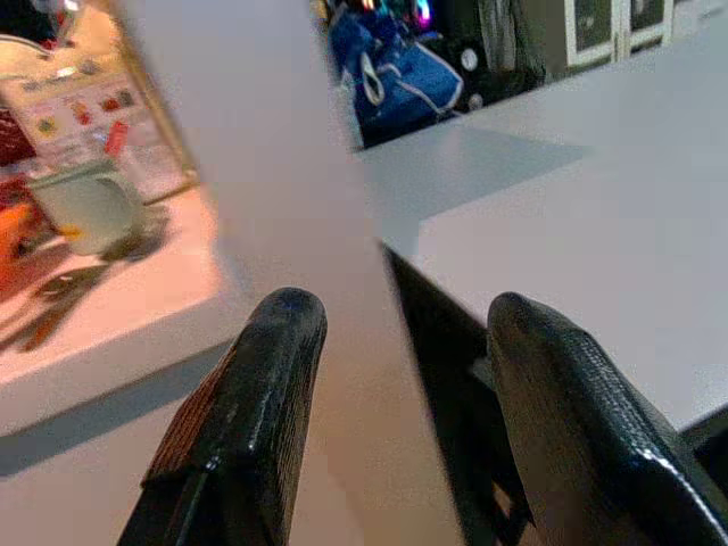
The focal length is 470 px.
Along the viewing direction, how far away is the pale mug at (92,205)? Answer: 43.0cm
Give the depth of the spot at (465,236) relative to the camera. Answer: 43.7cm
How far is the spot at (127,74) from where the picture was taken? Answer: 52.0cm
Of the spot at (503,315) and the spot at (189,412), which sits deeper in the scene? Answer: the spot at (503,315)
